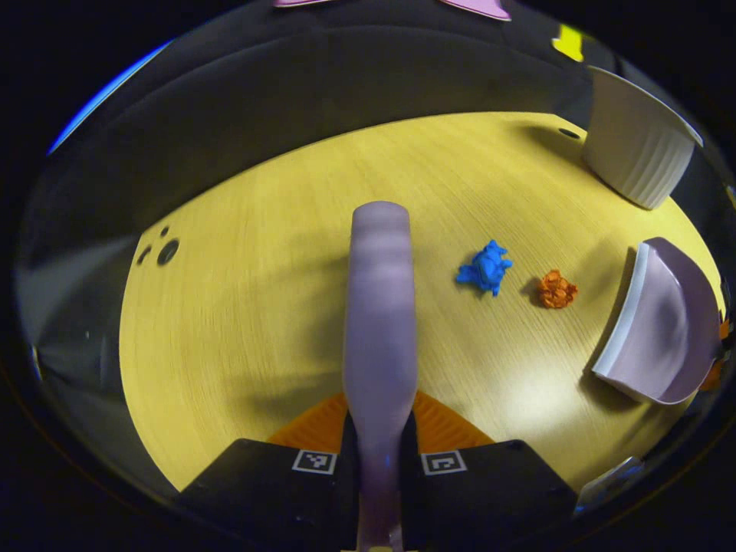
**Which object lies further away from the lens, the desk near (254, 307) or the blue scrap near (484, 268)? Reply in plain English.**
Between the desk near (254, 307) and the blue scrap near (484, 268), the object deeper in the scene is the desk.

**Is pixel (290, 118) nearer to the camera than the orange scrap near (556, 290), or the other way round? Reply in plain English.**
Between the orange scrap near (556, 290) and pixel (290, 118), the one closer to the camera is the orange scrap near (556, 290).

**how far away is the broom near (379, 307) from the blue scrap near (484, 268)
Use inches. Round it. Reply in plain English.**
Measured point to point, the blue scrap near (484, 268) and the broom near (379, 307) are 4 inches apart.

